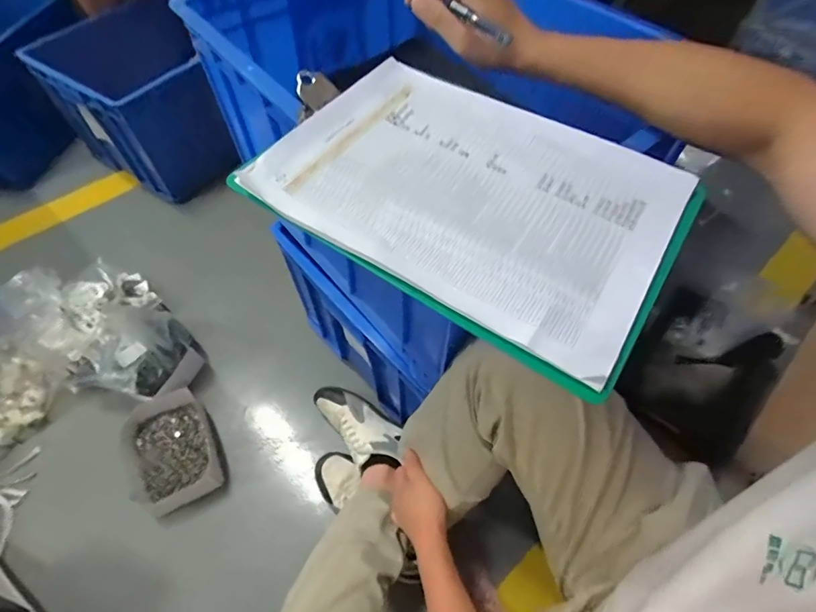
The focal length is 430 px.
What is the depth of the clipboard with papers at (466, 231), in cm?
34.0
